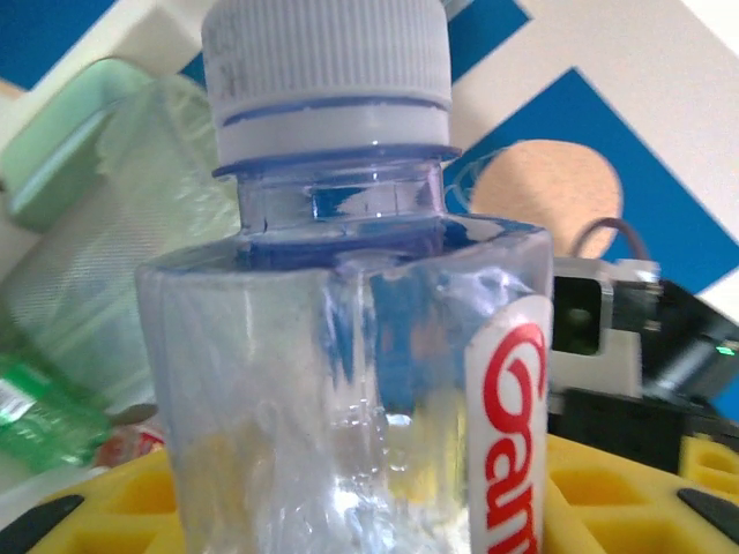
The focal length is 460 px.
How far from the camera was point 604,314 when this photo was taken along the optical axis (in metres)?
0.209

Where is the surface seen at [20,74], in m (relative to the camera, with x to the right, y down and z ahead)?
(-0.378, -0.219, 0.486)

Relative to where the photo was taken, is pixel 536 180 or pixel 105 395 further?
pixel 536 180

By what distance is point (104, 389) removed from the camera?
41.4 centimetres

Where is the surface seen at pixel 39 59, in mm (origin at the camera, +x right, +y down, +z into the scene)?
(-356, -234, 484)

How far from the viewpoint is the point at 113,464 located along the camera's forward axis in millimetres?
401

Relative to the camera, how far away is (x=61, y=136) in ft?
1.682

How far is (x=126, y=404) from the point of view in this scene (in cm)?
43.4

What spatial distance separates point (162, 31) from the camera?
54.1 centimetres

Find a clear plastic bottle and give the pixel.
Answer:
(346, 381)

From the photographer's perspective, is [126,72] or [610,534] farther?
[126,72]

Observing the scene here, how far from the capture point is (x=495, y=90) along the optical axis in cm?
77.4

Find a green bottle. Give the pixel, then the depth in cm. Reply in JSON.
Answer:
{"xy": [35, 416], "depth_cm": 35.9}

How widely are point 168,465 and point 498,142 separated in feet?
2.572

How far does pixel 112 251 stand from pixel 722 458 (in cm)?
40.8

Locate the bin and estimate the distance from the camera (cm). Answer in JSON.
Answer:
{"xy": [81, 219], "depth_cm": 38.8}

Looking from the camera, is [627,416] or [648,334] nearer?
[627,416]

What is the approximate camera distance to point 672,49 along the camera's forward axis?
70.5cm

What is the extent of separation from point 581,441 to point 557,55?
0.731m

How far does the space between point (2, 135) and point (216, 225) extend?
0.398 meters
